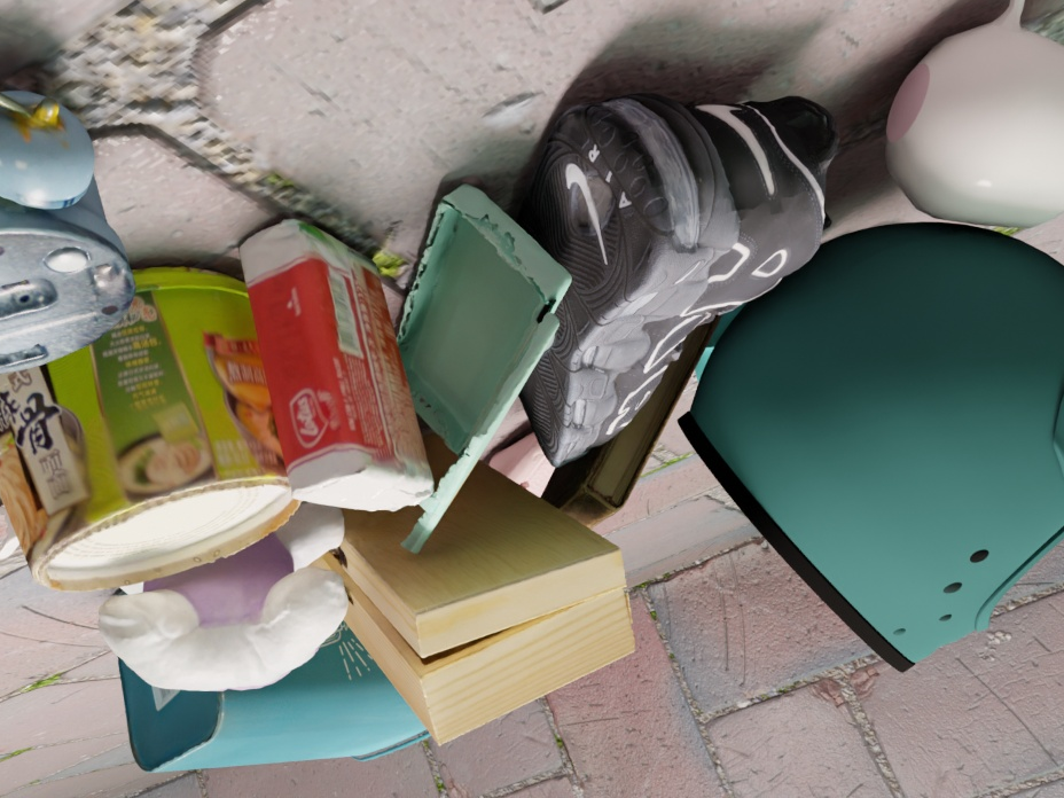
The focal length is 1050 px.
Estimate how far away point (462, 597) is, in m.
0.602
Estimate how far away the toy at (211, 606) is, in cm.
58.7
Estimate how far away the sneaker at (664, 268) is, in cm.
51.5
